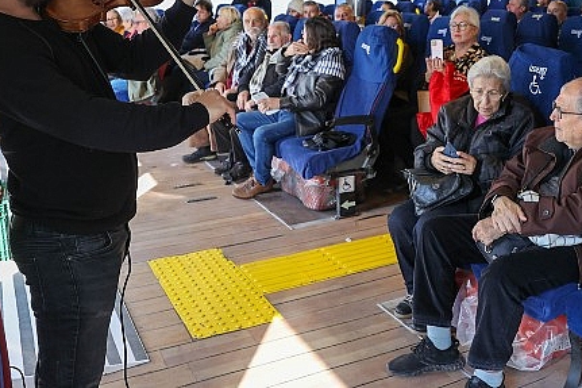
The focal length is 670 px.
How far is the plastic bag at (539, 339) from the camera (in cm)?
260.9
